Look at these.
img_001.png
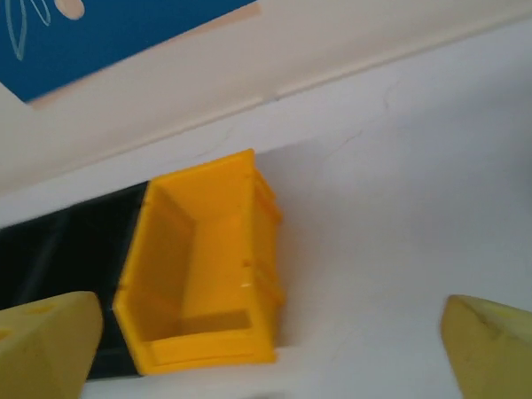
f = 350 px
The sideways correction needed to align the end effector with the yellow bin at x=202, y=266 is 7 cm to the left.
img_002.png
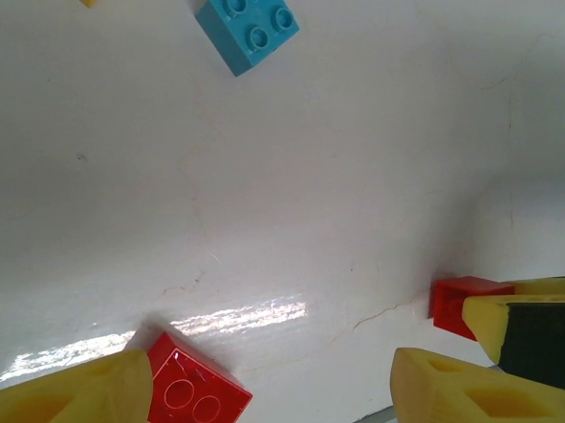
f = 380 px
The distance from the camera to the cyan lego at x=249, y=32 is 16 cm.
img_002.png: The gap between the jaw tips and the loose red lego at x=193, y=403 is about 8 cm.
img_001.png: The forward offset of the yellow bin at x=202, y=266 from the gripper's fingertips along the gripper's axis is 22 cm.
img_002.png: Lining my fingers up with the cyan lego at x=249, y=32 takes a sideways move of 1 cm to the left.
